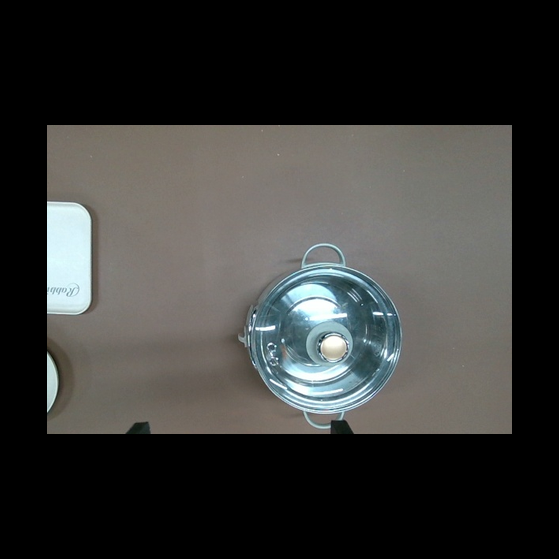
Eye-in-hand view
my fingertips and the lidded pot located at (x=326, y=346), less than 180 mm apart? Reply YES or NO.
NO.
